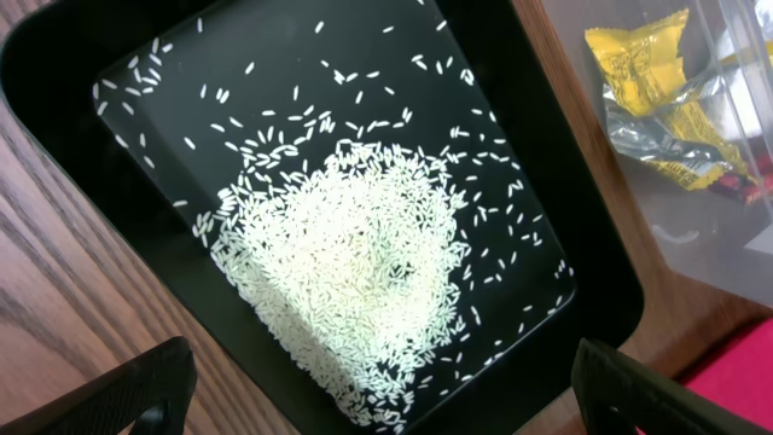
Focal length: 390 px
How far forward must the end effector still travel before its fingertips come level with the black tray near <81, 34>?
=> About 3.6 in, forward only.
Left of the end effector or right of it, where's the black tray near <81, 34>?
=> That's left.
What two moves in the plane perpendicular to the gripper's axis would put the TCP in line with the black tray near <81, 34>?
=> It's 4.5 in to the left and 2.8 in up in the gripper's frame.
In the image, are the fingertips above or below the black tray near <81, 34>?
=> In the image, the fingertips are below the black tray near <81, 34>.
